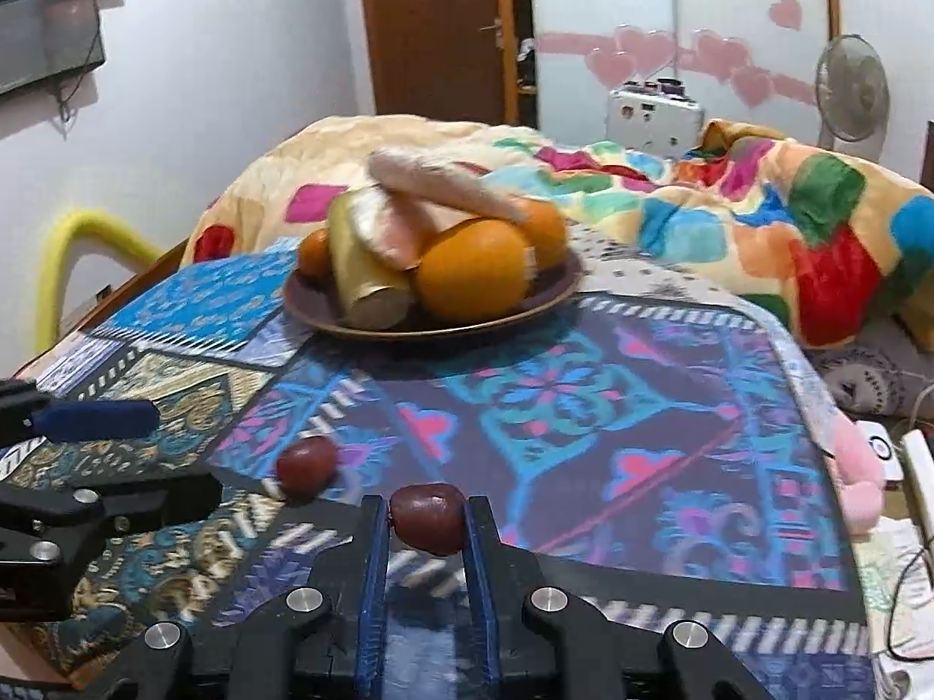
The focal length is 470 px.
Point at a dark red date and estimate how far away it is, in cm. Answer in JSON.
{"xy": [424, 517], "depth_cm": 11.4}
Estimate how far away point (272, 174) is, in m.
0.702
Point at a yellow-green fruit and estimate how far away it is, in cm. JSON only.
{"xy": [365, 271], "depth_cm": 22.5}
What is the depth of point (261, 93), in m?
1.600
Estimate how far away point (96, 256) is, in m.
1.075
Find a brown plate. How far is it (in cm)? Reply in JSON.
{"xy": [552, 293], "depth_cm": 25.1}
